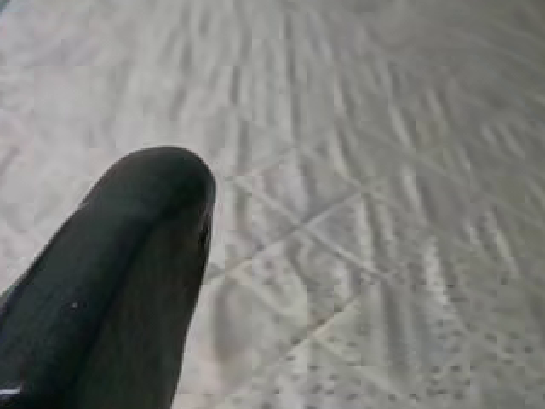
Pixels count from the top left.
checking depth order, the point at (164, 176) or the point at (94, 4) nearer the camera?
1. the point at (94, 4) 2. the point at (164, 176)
2.
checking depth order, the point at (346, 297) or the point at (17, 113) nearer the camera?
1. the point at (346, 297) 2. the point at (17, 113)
1.
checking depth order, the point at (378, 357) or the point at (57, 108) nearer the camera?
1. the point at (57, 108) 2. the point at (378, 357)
2.
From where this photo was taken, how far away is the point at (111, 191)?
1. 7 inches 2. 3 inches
2.
